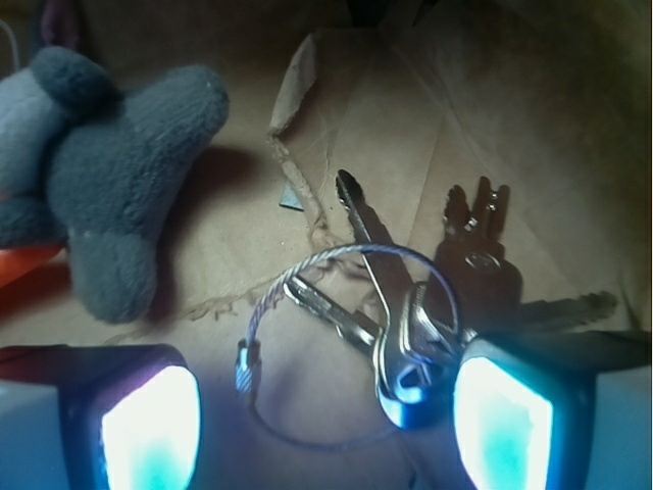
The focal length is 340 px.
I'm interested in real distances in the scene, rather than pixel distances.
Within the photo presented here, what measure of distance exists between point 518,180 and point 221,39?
0.102 meters

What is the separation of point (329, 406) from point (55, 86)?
9.1cm

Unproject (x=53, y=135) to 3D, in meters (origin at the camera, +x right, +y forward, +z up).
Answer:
(-0.055, 0.067, 0.024)

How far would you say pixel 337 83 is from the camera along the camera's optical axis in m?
0.101

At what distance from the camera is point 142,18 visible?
97mm

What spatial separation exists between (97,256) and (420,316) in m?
0.075

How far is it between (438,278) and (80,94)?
0.090m

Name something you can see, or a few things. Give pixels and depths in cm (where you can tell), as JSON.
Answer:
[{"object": "thin wire ring", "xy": [306, 271]}, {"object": "orange carrot toy", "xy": [20, 264], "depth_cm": 7.4}, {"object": "silver keys", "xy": [408, 327], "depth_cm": 7.9}, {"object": "grey plush bunny", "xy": [113, 174], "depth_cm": 7.1}]

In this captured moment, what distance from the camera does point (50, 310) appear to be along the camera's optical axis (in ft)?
0.283

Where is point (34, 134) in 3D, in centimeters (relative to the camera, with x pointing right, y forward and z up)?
(-5.7, 6.5, 2.4)

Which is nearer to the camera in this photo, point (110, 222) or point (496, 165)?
point (110, 222)

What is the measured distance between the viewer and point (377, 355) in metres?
0.079

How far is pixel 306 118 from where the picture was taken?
0.313 feet

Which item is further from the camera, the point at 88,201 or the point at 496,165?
the point at 496,165

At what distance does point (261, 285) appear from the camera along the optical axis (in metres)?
0.089

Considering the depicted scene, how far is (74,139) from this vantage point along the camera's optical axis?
69 mm

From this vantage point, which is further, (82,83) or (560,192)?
(560,192)

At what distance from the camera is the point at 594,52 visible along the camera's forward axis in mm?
69
